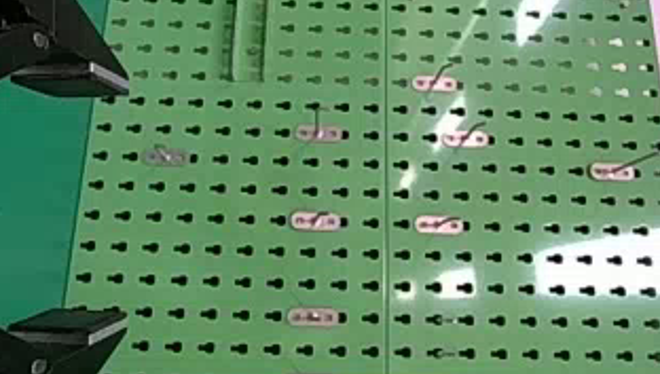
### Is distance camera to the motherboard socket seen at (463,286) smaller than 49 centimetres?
I don't see any motherboard socket in this image.

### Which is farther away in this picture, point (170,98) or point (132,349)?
Point (170,98)

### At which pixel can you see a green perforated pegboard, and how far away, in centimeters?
(510,199), 75.6 centimetres

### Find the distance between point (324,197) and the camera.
74.4 centimetres

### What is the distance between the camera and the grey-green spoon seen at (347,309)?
I can't find the grey-green spoon in this picture.

